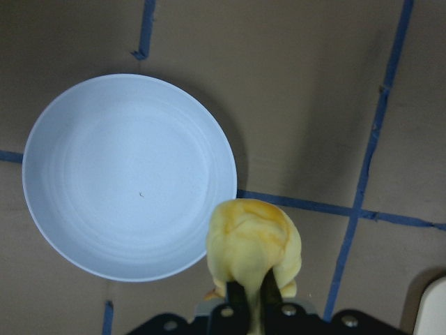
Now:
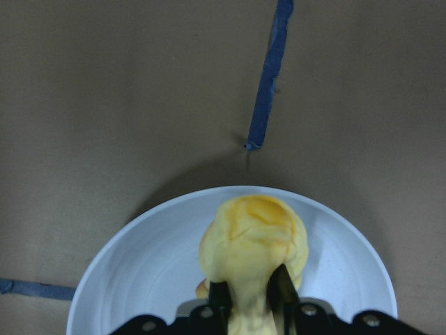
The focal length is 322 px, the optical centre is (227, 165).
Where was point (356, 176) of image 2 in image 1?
[212, 78]
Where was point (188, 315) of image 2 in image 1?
on the gripper
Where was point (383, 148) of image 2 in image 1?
[228, 58]
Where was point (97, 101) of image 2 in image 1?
[40, 28]
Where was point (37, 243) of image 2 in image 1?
[6, 123]
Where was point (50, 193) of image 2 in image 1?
[13, 89]
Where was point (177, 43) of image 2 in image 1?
out of view
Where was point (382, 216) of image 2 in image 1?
[232, 105]
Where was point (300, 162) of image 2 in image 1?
[173, 68]
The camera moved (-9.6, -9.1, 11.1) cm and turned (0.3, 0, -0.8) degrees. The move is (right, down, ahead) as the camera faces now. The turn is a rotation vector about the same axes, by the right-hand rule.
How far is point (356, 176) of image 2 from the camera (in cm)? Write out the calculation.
Match in image 1: (212, 78)
Lens distortion: small
With the camera's turn undone = (212, 78) rotated by (-0.3, 0, 0.8) degrees = (213, 80)
Parallax in x = 213 - 356 = -143 px
Pixels from centre = 213 - 227 = -14 px
Depth = (focal length * move right - pixels from centre * move ahead) / parallax = (322 * (-9.6) - (-14) * 11.1) / (-143) = (-3091.2 - (-155.4)) / (-143) = -2935.8 / (-143) = 20.5 cm
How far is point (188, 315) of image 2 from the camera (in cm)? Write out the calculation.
Match in image 1: it moves with the camera, so can't triangulate
Depth ≈ 11.7 cm
